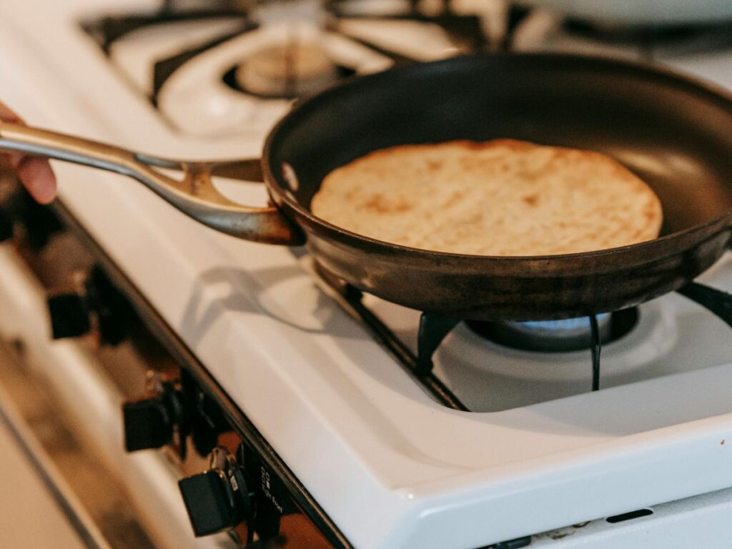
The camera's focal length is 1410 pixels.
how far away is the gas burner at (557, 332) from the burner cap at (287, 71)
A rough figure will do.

13 inches.

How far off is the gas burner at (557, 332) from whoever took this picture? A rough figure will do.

27 inches.

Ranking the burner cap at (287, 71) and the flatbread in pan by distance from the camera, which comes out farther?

The burner cap.

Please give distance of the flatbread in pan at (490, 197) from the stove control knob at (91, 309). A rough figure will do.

9 inches.

